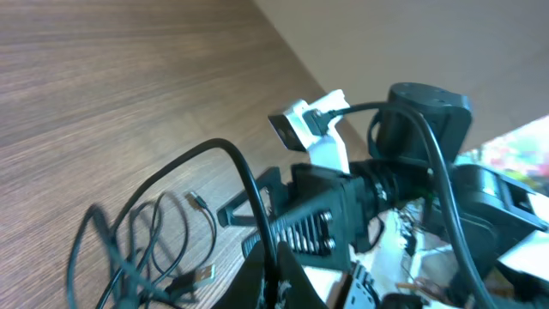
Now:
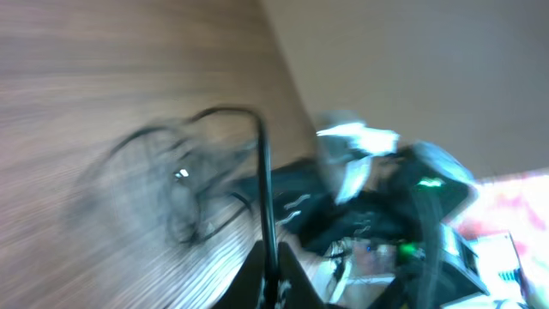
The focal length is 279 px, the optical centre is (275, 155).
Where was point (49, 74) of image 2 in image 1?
[45, 131]
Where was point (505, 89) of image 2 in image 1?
out of view
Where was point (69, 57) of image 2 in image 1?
[61, 110]
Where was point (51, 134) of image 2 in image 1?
[58, 188]
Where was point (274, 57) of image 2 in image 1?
[276, 46]
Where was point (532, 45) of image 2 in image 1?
out of view
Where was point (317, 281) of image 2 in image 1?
[379, 268]
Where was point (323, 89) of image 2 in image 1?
[336, 64]
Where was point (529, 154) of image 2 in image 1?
out of view
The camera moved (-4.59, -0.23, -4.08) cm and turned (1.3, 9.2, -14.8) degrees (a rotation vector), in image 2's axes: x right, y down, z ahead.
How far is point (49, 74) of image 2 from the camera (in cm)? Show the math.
Match in image 1: (45, 131)
Lens distortion: small
Without the rotation = (45, 131) rotated by (-1.3, -9.2, 14.8) degrees = (-24, 60)
Parallax in x = -24 - 49 = -73 px
Pixels from centre = -24 - 275 = -299 px
Depth = (focal length * move right - pixels from centre * move ahead) / parallax = (279 * (-4.59) - (-299) * (-4.08)) / (-73) = (-1280.61 - 1219.92) / (-73) = -2500.53 / (-73) = 34.3 cm
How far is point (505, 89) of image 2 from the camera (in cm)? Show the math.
Match in image 1: out of view, so can't triangulate
Estimated depth ~ 67.1 cm
